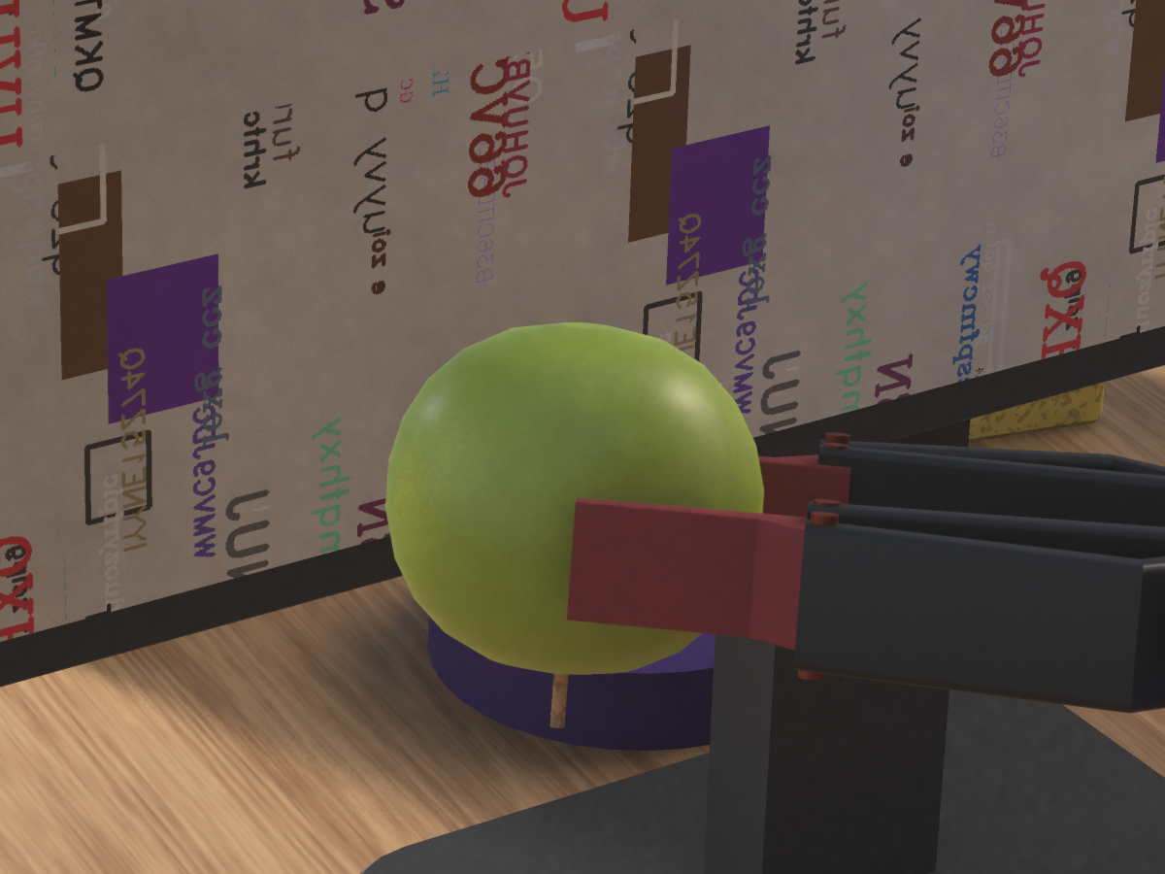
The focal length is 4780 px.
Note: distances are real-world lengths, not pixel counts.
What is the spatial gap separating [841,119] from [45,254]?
0.202 m

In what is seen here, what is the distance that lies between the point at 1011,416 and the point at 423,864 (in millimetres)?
318

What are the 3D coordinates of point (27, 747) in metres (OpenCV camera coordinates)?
(-0.149, 0.083, 1.282)

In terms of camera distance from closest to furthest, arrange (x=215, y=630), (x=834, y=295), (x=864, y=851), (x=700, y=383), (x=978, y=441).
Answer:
1. (x=700, y=383)
2. (x=834, y=295)
3. (x=864, y=851)
4. (x=215, y=630)
5. (x=978, y=441)

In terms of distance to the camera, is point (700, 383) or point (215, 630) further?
point (215, 630)

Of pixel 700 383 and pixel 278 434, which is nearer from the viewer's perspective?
pixel 700 383

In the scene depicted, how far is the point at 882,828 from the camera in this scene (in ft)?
3.955

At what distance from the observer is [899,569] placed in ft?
2.509

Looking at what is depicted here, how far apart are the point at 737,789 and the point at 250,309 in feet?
0.766

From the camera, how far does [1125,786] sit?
126.3 centimetres

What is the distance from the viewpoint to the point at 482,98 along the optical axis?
3.375ft

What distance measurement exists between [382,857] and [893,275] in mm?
217

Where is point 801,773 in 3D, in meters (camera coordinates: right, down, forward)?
(0.054, 0.083, 1.181)

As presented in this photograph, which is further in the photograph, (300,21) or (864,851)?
(864,851)

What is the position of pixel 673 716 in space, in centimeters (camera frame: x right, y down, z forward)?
(2.4, 7.5, 128.7)

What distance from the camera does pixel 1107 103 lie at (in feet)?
3.714

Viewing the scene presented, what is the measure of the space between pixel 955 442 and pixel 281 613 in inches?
10.30

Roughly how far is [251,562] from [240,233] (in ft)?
0.262

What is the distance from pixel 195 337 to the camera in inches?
39.86

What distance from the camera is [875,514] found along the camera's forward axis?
784 millimetres

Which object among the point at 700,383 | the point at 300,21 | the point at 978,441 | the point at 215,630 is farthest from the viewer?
the point at 978,441

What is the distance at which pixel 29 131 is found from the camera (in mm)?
968

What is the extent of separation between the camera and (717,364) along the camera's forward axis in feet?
3.600
